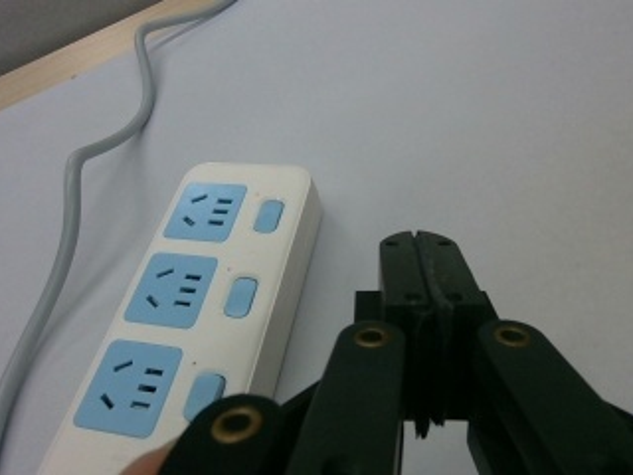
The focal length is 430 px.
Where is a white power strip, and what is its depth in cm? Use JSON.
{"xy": [194, 341], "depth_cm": 17.6}
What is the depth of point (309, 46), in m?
0.325
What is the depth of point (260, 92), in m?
0.302
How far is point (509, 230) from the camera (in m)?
0.221
